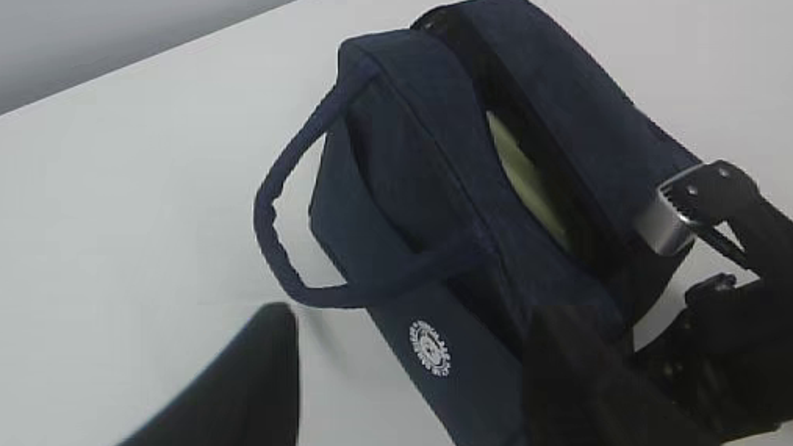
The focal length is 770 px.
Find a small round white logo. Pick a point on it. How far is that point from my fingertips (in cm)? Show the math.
Where the fingertips would meet: pixel (411, 357), depth ≈ 12.0 cm
Small round white logo: pixel (430, 348), depth ≈ 43.5 cm
Forward = object depth - fingertip depth = 43.5 - 12.0 = 31.5 cm
Right of the fingertips ≈ 1.7 cm
Down from the fingertips ≈ 7.7 cm
Straight-line distance = √(forward² + right² + down²) = √(31.5² + 1.7² + 7.7²) = 32.5 cm
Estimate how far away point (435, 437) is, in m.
0.461
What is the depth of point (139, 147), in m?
0.602
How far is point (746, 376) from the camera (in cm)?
36.5
